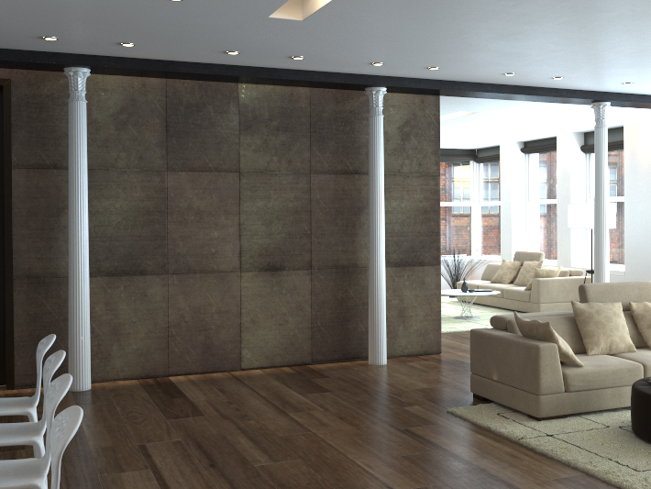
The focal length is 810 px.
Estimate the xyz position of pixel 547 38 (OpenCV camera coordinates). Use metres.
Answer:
(1.83, -1.69, 6.54)

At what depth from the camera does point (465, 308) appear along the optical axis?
12.2 meters

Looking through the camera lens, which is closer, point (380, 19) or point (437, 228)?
point (380, 19)

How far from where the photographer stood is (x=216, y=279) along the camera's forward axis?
8.20 metres

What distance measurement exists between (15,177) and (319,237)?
2973mm

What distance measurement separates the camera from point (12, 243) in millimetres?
7553

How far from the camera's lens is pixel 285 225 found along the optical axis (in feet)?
27.7

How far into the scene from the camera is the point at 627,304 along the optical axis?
23.2ft

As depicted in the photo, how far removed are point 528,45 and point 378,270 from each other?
284 centimetres

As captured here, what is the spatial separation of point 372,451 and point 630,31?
3.80 m

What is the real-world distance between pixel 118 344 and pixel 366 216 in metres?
2.83

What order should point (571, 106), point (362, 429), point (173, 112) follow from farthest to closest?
point (571, 106) > point (173, 112) > point (362, 429)

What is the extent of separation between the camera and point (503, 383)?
251 inches

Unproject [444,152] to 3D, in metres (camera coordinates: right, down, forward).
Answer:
(2.50, -1.93, 16.96)

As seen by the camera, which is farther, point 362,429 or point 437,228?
point 437,228

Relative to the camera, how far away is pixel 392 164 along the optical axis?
884 cm

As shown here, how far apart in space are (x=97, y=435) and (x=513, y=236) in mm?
11031

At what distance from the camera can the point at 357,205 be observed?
8.70 metres

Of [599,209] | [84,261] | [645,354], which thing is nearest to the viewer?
[645,354]

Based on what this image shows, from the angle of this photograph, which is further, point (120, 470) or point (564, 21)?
point (564, 21)

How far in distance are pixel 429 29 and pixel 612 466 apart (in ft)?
11.3

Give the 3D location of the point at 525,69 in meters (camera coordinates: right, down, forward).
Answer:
(1.98, -1.73, 7.89)

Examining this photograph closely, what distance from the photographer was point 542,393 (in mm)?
5949
